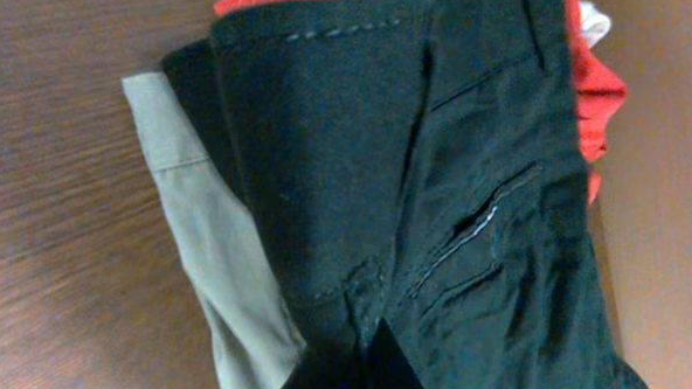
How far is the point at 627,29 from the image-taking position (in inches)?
13.98

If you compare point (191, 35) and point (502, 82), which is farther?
point (502, 82)

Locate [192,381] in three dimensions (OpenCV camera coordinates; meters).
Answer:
(-0.073, 0.089, 0.180)

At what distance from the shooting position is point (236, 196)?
173 millimetres

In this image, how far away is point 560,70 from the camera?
0.908 ft

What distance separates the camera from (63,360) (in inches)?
6.04

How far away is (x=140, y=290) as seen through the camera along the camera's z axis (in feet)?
0.554

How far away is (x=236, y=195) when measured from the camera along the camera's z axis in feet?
0.566

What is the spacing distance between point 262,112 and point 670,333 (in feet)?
1.696

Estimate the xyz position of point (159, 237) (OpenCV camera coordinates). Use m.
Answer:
(-0.085, 0.020, 0.173)

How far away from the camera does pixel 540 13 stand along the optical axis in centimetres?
26.7

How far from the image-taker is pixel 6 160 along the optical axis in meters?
0.144

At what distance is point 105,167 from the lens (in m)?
0.162

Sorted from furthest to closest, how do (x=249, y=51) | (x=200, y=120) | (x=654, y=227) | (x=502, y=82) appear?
(x=654, y=227) → (x=502, y=82) → (x=200, y=120) → (x=249, y=51)

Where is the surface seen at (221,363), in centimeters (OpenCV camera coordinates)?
(-5.8, 7.9, 17.7)

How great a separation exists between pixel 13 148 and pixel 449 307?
0.754ft

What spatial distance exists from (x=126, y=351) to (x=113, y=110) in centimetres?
10.5

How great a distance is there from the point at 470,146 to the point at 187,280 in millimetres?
178

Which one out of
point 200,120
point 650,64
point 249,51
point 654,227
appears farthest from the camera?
point 654,227

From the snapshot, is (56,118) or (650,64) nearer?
(56,118)

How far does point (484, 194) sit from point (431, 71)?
9.0 centimetres

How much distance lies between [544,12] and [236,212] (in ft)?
0.838

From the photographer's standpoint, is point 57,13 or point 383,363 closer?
point 383,363
